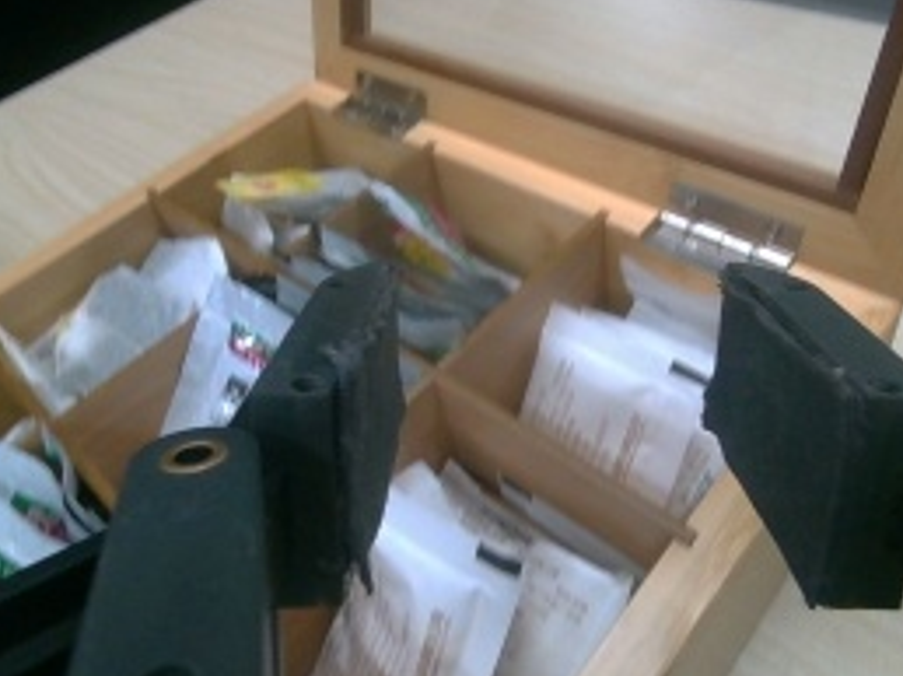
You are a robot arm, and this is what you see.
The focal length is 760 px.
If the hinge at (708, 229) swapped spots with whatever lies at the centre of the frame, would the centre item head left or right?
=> Right.
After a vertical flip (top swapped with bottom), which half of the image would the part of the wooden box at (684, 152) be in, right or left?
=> Right.
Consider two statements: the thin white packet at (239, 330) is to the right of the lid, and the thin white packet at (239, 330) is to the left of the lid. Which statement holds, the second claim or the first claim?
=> The second claim.
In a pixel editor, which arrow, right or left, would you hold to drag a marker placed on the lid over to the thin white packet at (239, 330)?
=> Left.
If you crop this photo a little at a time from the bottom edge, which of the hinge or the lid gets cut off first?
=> The hinge.
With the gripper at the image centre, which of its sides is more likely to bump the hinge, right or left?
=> Right.
